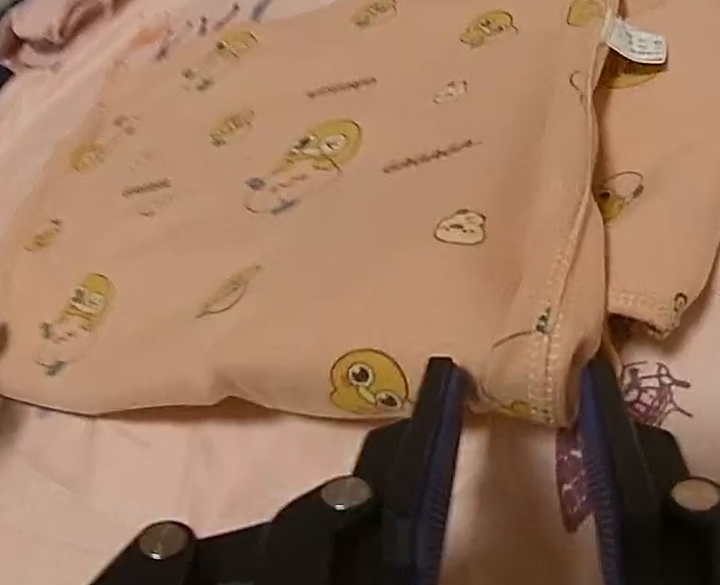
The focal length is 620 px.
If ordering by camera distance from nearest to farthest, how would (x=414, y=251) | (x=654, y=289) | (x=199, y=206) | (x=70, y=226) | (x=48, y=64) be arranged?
1. (x=654, y=289)
2. (x=414, y=251)
3. (x=199, y=206)
4. (x=70, y=226)
5. (x=48, y=64)

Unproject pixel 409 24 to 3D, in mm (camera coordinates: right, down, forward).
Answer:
(18, -120, 259)

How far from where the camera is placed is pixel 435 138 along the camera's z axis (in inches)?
7.72

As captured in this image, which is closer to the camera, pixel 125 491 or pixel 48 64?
pixel 125 491

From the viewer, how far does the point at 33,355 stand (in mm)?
247

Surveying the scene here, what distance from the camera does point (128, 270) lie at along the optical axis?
237mm

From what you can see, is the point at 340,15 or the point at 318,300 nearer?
the point at 318,300

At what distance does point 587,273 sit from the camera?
135 millimetres

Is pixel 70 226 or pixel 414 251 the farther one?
pixel 70 226

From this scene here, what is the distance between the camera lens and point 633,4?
0.203 m

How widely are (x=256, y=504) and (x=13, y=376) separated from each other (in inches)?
5.96

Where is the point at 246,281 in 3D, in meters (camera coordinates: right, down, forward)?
(-0.036, -0.003, 0.192)

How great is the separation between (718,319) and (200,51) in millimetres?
324

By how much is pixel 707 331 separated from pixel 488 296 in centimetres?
5.8

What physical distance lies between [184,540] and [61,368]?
0.595 feet

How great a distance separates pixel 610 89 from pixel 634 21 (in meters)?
0.039

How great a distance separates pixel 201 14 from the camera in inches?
16.91

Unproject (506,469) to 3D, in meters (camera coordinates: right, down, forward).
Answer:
(0.035, 0.045, 0.146)

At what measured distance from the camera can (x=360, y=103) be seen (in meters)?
0.236

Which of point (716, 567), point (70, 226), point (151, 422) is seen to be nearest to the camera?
point (716, 567)

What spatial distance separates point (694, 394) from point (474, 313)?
0.058 m

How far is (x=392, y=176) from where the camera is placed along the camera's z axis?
0.192m

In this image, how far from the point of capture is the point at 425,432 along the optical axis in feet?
0.326
